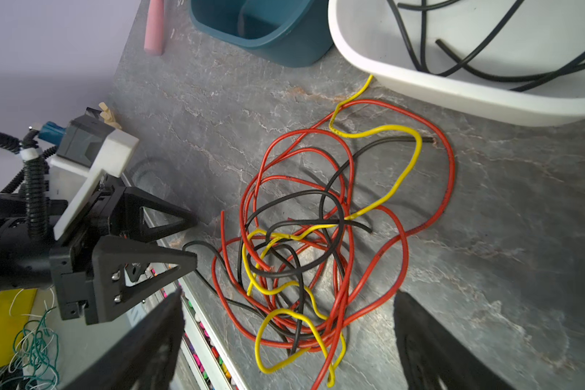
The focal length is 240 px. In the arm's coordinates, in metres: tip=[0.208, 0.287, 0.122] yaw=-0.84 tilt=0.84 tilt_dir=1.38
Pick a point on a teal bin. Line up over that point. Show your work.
Teal bin: pixel (258, 1)
Where the gripper would land: (366, 259)
Gap right in the picture: about -0.106 m
Gap up in the picture: about 0.258 m
Picture right, in the arm's axes = (cos(yaw), sin(yaw)) = (cos(-0.84), sin(-0.84)) = (0.667, -0.745)
Picture up, in the arm's axes = (-sin(yaw), cos(yaw)) = (0.745, 0.667)
Move = gap right * picture right + gap up * picture up = -0.106 * (0.667, -0.745) + 0.258 * (0.745, 0.667) = (0.122, 0.251) m
Target = tip + move = (0.208, 0.287) + (0.122, 0.251) = (0.330, 0.538) m
Distance to move = sqrt(0.122^2 + 0.251^2) = 0.279 m
Lined up to begin with (within 0.02 m)? 0.279 >= 0.02, so no
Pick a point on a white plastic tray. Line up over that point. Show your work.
White plastic tray: pixel (535, 34)
Where the gripper would land: (366, 259)
Gap right in the picture: about 0.109 m
Gap up in the picture: about 0.131 m
Picture right, in the arm's axes = (cos(yaw), sin(yaw)) = (cos(-0.84), sin(-0.84)) = (0.667, -0.745)
Picture up, in the arm's axes = (-sin(yaw), cos(yaw)) = (0.745, 0.667)
Move = gap right * picture right + gap up * picture up = 0.109 * (0.667, -0.745) + 0.131 * (0.745, 0.667) = (0.170, 0.006) m
Target = tip + move = (0.208, 0.287) + (0.170, 0.006) = (0.378, 0.293) m
Distance to move = sqrt(0.170^2 + 0.006^2) = 0.170 m
Lined up to begin with (within 0.02 m)? 0.170 >= 0.02, so no
